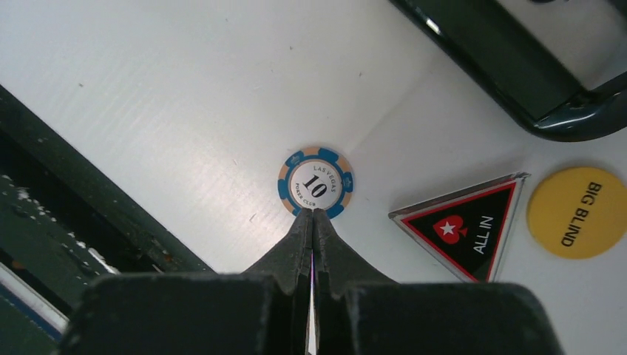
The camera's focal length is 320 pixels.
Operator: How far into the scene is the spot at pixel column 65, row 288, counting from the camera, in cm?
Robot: 19.3 cm.
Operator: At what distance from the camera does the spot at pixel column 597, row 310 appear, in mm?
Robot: 168 mm.
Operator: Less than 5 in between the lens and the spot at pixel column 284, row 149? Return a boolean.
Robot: False
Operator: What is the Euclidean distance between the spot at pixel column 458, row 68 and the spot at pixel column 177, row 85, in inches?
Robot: 5.7 in.
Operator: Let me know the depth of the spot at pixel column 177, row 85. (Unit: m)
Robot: 0.170 m.
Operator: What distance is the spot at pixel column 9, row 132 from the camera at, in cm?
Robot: 19.1 cm.
